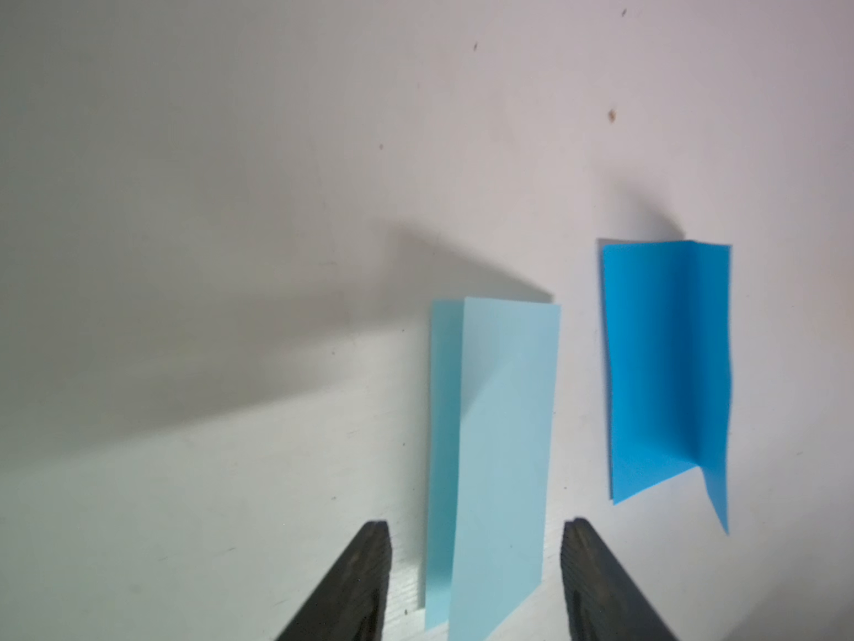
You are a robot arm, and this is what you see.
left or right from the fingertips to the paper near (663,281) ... right
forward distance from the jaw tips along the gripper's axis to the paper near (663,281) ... 11.3 cm
